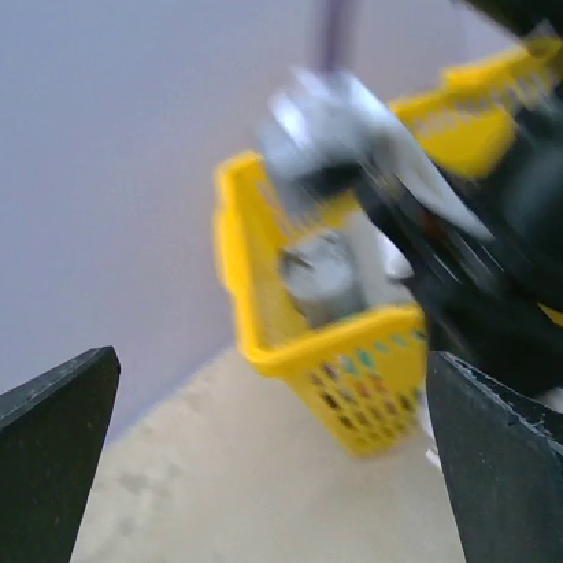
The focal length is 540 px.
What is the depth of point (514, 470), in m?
0.089
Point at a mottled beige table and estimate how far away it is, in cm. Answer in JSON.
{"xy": [237, 517], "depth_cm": 57.9}
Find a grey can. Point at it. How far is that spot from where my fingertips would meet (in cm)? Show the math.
Where the fingertips would meet: at (269, 361), depth ≈ 14.8 cm
Grey can: at (321, 281), depth ≈ 61.0 cm
Forward = object depth - fingertip depth = 61.0 - 14.8 = 46.2 cm
Right of the fingertips ≈ 3.3 cm
Down from the fingertips ≈ -1.5 cm
Distance = sqrt(forward^2 + right^2 + down^2) = sqrt(46.2^2 + 3.3^2 + (-1.5)^2) = 46.3 cm
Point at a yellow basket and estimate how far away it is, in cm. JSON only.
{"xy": [318, 352], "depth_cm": 40.3}
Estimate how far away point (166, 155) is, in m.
0.618
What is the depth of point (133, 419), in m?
0.723
